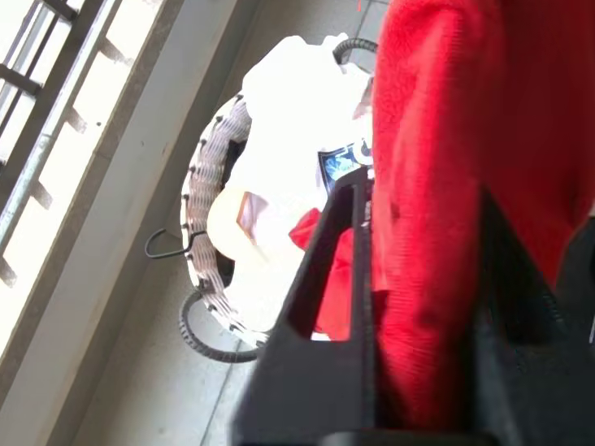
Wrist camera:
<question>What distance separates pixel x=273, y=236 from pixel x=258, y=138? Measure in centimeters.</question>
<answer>13.0 cm or so.</answer>
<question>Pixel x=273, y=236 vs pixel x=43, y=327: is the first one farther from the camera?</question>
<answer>No</answer>
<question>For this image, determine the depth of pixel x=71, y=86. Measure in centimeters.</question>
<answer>Around 87.7 cm.</answer>
